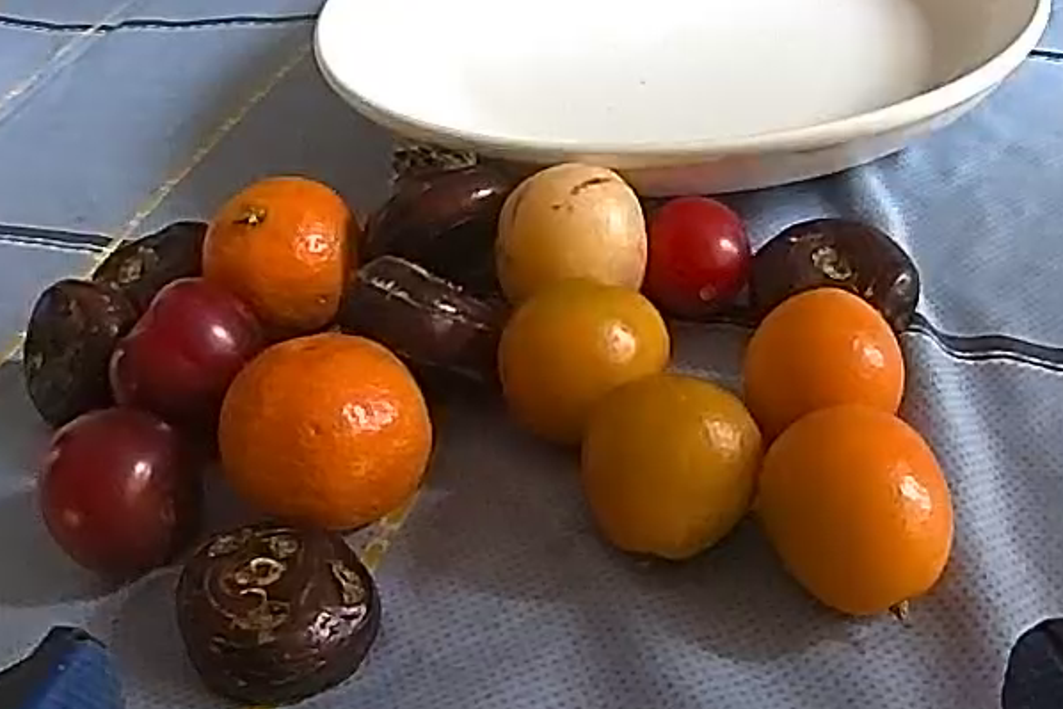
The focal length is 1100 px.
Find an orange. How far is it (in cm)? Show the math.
Location: (850, 491)
Opposite edges: (809, 414), (903, 601)
Apparent size = √((903 - 809)² + (601 - 414)²) = 209 px
Actual size ≈ 4.0 cm
Distance from the camera = focal length × actual size / apparent size = 1100 × 4.0 / 209 = 21.1 cm
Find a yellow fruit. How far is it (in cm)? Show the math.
Location: (672, 443)
Opposite edges: (655, 554), (683, 375)
Apparent size = √((683 - 655)² + (554 - 375)²) = 181 px
Actual size ≈ 3.6 cm
Distance from the camera = focal length × actual size / apparent size = 1100 × 3.6 / 181 = 21.9 cm
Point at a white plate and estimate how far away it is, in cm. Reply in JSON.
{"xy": [694, 25], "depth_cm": 39.7}
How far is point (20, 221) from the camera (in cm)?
38.3
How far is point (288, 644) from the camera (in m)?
0.199
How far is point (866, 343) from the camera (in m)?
0.224
